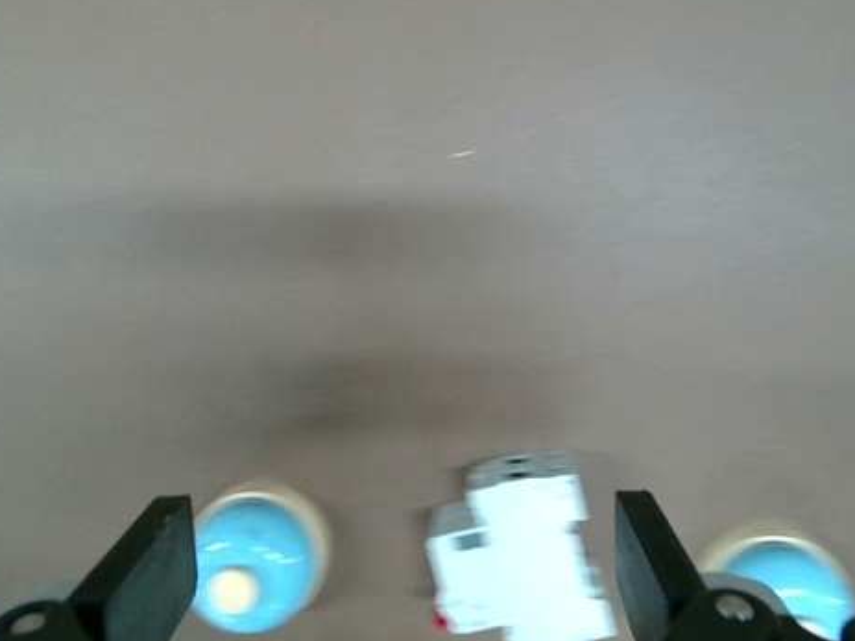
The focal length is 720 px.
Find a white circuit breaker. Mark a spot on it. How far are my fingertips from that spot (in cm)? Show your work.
Where the fingertips would meet: pixel (404, 505), depth ≈ 16.4 cm
White circuit breaker: pixel (506, 555), depth ≈ 30.5 cm
Forward = object depth - fingertip depth = 30.5 - 16.4 = 14.1 cm
Right of the fingertips ≈ 3.5 cm
Down from the fingertips ≈ 7.3 cm
Total distance = √(forward² + right² + down²) = √(14.1² + 3.5² + 7.3²) = 16.3 cm
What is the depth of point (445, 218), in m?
0.334
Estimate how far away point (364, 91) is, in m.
0.334
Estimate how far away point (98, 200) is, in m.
0.344
